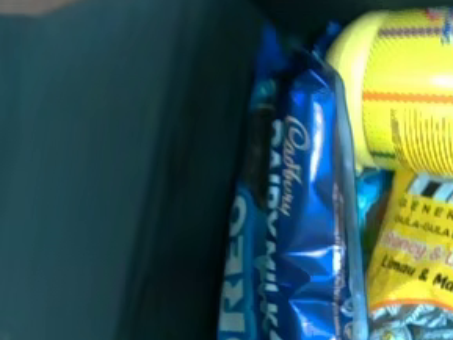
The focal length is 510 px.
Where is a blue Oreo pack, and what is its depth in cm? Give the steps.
Location: (314, 281)
Edges: (267, 252), (359, 244)
Size in the image = √((359 - 267)² + (252 - 244)²) = 92 px
Physical size ≈ 3.2 cm
Depth = focal length × physical size / size in the image = 510 × 3.2 / 92 = 17.7 cm
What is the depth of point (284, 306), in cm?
17.9
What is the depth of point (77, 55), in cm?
25.3
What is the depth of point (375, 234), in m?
0.196
